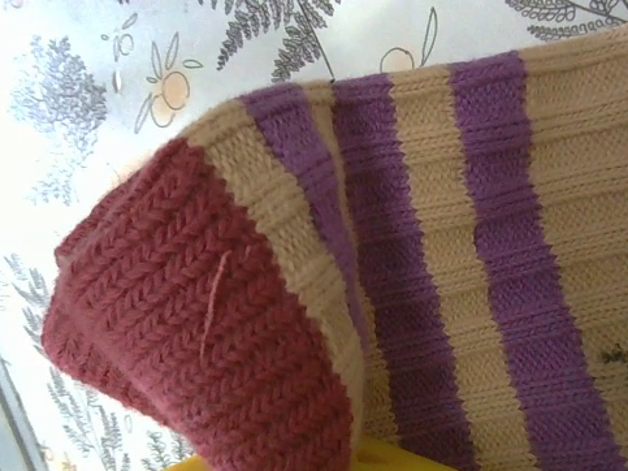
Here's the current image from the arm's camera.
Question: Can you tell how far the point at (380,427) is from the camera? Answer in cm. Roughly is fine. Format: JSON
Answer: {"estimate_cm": 8}

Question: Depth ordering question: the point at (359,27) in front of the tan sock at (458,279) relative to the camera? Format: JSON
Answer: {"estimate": false}

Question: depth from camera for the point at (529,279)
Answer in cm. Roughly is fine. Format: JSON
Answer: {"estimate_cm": 8}

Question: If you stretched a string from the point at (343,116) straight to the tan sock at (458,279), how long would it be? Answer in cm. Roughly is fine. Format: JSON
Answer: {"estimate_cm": 3}

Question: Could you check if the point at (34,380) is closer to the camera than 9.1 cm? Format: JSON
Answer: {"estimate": false}

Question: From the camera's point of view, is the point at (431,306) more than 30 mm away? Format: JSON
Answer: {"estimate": true}

